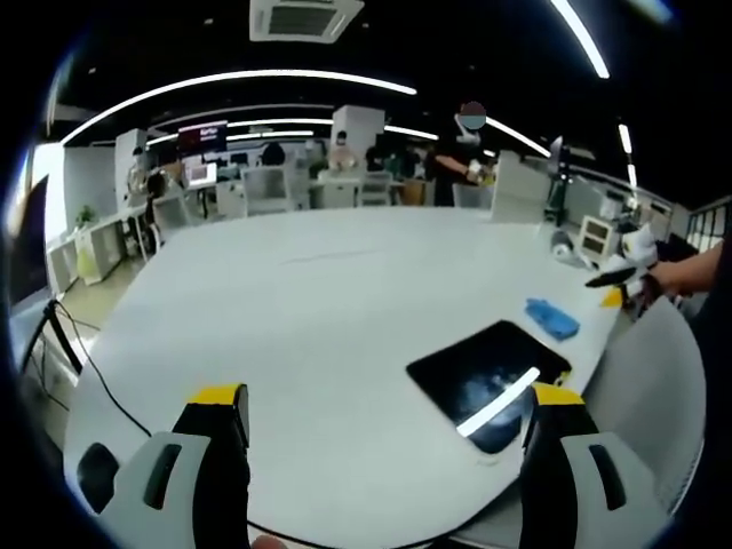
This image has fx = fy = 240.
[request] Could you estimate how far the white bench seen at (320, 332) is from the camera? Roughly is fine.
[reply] about 14 in
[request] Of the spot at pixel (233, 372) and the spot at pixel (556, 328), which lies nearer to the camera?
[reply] the spot at pixel (233, 372)
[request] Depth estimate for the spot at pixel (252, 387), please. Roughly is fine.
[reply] about 9 in
